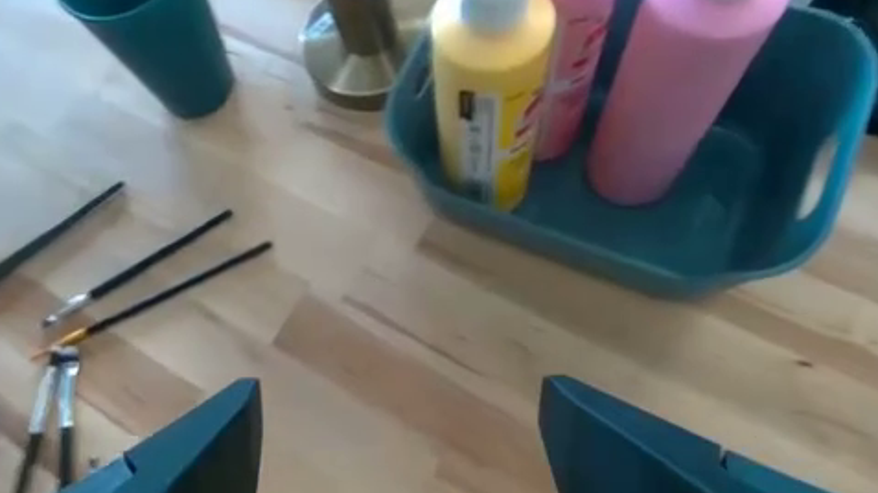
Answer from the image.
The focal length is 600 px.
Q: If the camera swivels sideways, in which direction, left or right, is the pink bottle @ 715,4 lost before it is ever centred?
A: left
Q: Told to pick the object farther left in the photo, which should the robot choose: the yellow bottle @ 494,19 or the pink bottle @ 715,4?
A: the yellow bottle
